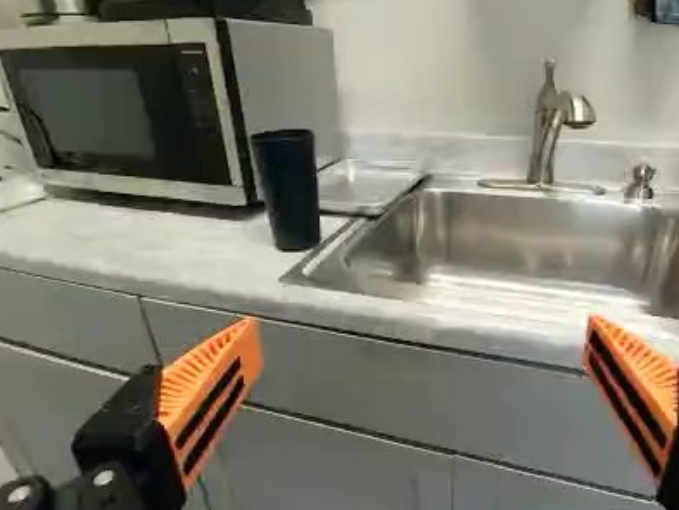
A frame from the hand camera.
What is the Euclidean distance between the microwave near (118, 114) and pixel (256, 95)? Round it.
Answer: It's about 25 cm.
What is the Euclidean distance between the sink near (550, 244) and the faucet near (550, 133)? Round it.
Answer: It's about 22 cm.
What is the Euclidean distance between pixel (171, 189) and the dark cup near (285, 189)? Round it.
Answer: It's about 31 cm.
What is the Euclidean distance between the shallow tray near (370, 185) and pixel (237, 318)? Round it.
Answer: It's about 46 cm.
